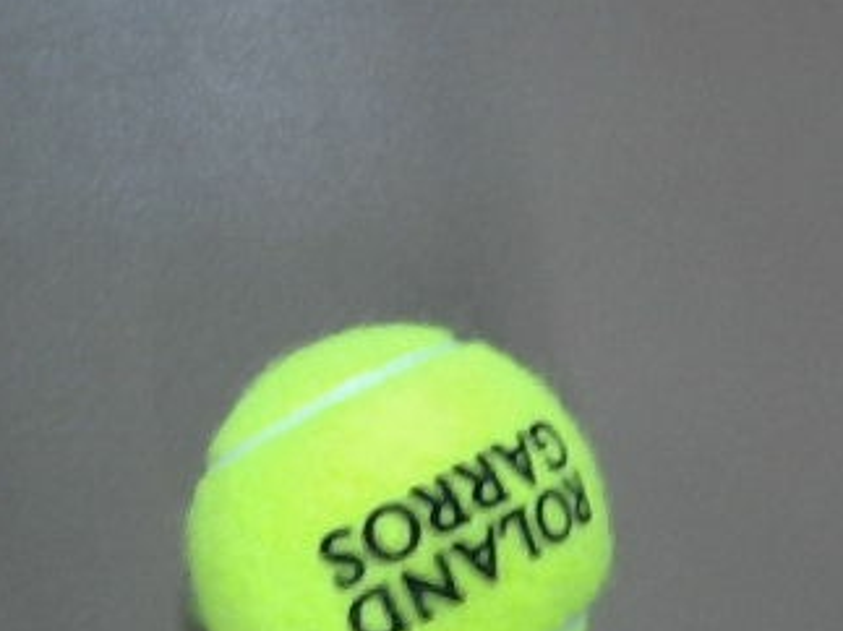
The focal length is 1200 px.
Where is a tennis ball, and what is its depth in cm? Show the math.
Pixel: (400, 525)
Endpoints: (206, 470), (586, 610)
Size in pixels = sqrt((586 - 206)^2 + (610 - 470)^2) = 405 px
Actual size: about 6.5 cm
Distance from the camera = focal length * actual size / size in pixels = 1200 * 6.5 / 405 = 19.3 cm
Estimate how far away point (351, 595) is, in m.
0.178
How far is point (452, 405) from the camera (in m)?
0.188
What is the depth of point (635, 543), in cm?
23.6
